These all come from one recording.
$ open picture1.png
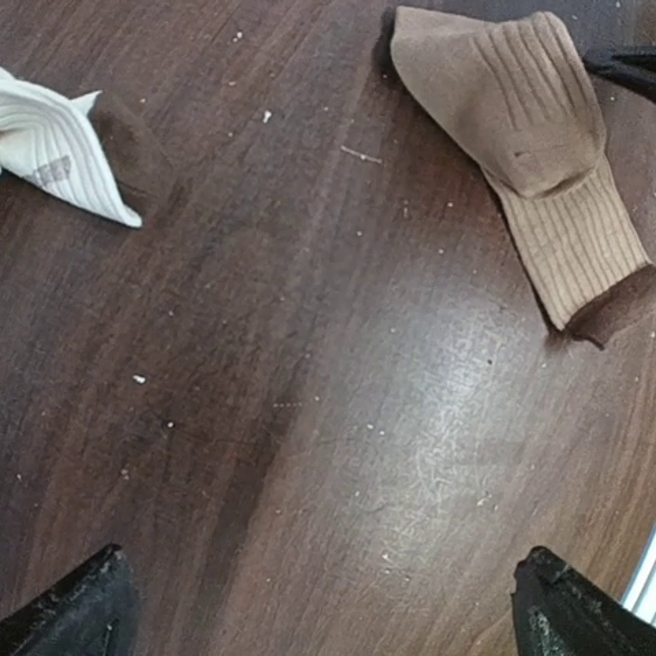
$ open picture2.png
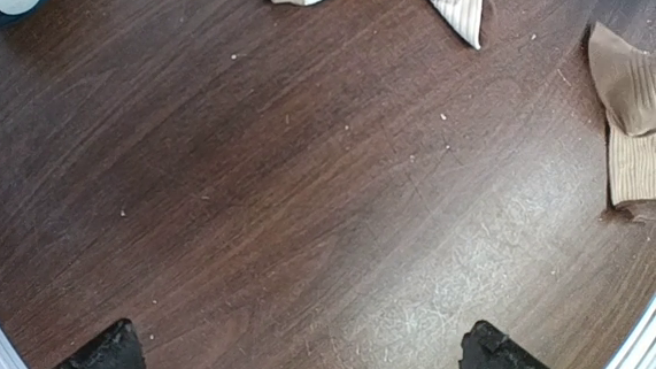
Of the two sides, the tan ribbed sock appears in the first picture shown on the right.
